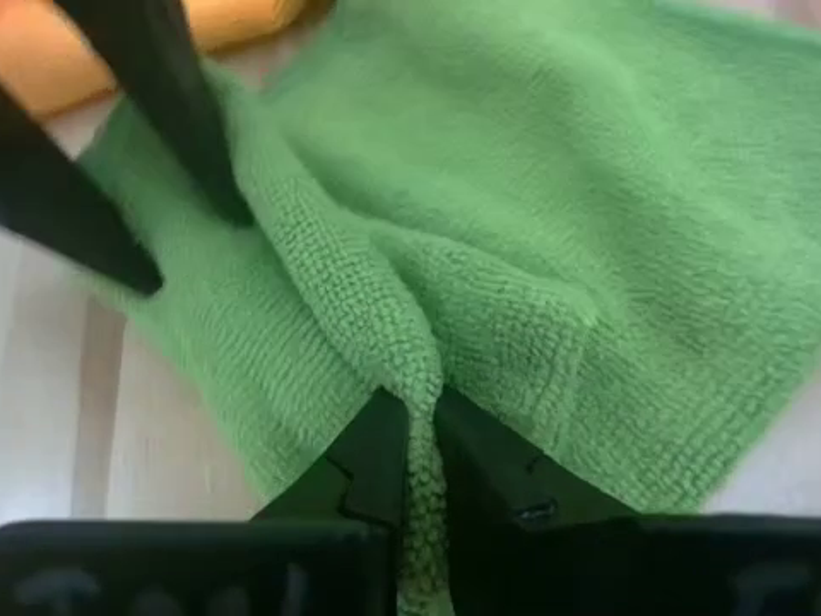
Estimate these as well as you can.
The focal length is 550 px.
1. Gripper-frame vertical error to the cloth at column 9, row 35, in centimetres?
up by 7.8 centimetres
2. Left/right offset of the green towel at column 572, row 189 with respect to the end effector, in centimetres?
right by 4.1 centimetres
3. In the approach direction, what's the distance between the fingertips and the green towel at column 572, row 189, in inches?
1.5 inches
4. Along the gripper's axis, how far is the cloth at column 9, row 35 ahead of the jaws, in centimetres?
11.4 centimetres
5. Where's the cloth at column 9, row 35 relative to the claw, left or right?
left
